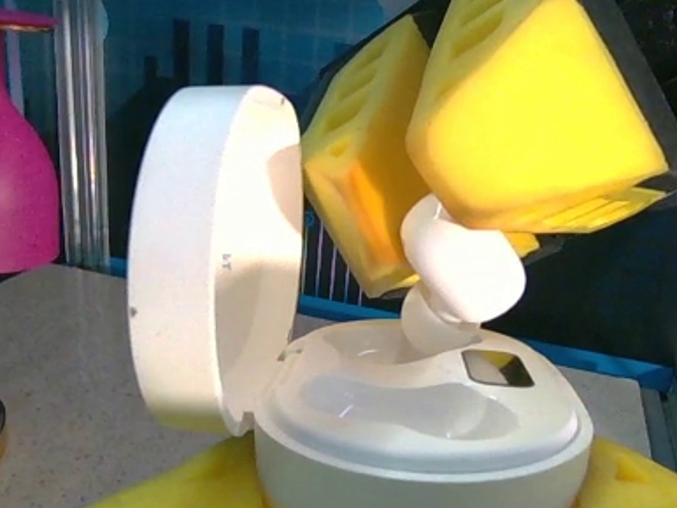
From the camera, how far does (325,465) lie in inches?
2.58

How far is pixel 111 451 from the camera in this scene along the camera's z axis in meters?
0.538

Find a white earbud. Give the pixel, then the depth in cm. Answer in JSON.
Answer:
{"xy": [463, 274], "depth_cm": 9.4}

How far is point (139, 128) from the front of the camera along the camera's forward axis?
0.851m

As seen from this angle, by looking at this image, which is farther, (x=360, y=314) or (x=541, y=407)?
(x=360, y=314)

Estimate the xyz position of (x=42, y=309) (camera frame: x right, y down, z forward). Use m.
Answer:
(-0.308, 0.058, 0.753)

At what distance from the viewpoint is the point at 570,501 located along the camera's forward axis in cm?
6.9

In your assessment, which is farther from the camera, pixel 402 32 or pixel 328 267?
pixel 328 267

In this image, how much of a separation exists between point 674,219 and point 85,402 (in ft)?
1.920

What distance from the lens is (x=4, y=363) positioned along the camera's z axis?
0.648 meters

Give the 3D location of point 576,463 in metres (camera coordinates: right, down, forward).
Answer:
(0.024, 0.021, 0.068)

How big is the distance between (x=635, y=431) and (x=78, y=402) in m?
0.482

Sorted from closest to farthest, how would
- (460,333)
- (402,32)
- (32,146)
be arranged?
(460,333), (402,32), (32,146)

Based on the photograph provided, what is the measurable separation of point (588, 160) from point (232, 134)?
0.173ft

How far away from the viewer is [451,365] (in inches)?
3.38

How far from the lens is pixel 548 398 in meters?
0.077

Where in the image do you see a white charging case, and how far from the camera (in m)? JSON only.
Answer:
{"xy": [413, 472], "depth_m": 0.064}

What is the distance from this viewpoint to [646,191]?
10.9 cm

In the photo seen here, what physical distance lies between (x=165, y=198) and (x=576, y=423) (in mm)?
49
